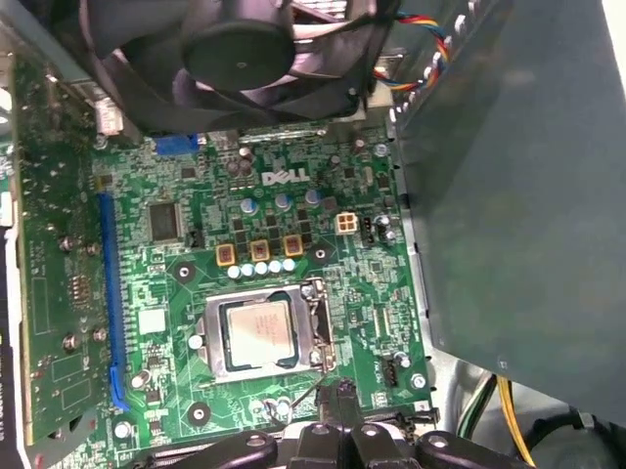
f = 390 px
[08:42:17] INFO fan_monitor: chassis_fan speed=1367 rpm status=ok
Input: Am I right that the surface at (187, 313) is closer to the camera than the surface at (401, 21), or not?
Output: Nope
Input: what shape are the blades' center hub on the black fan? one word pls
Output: Round
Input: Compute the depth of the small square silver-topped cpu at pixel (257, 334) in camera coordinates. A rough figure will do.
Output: 20 cm
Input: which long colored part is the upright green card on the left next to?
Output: The upright green card is next to the long blue slot on the motherboard.
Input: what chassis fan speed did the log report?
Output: The log reported a chassis fan speed of 1367 rpm.
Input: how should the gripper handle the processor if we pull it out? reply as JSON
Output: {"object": "processor", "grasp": "by the edges only", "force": "light", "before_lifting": "release the retention lever and open the metal frame", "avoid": "touching the underside contacts or the socket pins"}
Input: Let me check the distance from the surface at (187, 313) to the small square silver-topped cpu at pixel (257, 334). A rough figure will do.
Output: 4 cm
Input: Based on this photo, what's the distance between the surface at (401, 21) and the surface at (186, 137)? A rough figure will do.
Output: 12 cm
